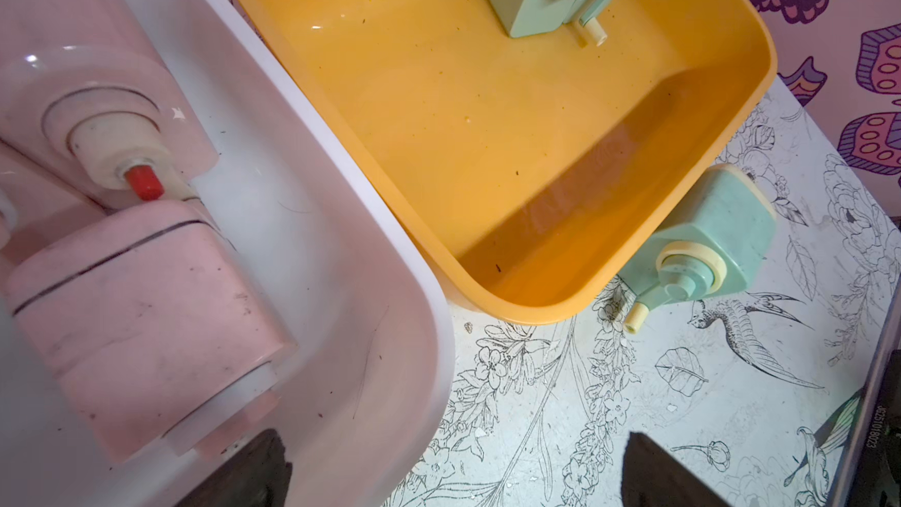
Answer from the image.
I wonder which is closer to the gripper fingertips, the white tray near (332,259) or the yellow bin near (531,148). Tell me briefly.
The white tray is the nearer one.
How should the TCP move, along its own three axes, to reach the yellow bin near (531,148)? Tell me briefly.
You'd move 5.8 cm right, 3.7 cm up and 20.5 cm forward.
